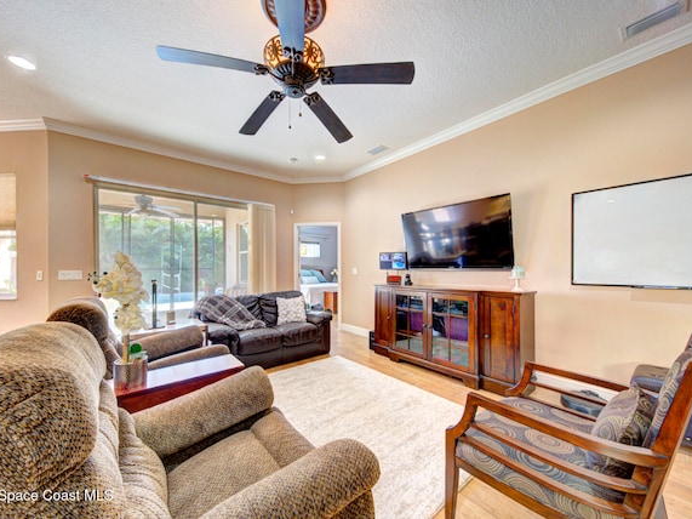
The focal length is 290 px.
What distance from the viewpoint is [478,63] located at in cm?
247

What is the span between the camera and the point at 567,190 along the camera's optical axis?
110 inches

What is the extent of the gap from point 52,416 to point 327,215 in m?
5.19

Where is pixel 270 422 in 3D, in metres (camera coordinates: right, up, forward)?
(-0.36, -0.78, 1.36)

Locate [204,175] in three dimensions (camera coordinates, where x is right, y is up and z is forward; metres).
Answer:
(-2.26, 1.33, 4.46)

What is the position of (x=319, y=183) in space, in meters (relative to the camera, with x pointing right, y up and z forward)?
(-0.54, 1.47, 5.57)

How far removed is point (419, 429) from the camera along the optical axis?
2223 millimetres

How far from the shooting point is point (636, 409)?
1.11 m

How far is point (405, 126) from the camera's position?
11.7 feet

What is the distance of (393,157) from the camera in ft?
14.7

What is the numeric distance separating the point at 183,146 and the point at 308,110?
210 centimetres

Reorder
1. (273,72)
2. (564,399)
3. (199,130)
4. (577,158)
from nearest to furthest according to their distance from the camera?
(273,72)
(564,399)
(577,158)
(199,130)

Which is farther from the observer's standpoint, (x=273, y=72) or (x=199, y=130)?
(x=199, y=130)

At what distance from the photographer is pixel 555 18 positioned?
2058 millimetres

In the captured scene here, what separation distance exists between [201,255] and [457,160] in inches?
157

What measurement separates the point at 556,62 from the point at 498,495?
10.7ft

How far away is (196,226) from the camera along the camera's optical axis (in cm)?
446

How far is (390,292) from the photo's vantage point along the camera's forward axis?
12.8ft

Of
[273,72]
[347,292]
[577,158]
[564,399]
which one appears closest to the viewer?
[273,72]

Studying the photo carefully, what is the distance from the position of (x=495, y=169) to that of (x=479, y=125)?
0.57 meters

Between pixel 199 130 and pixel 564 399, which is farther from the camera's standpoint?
pixel 199 130

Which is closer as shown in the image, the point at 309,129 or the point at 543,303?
the point at 543,303

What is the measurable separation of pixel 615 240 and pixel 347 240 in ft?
12.0
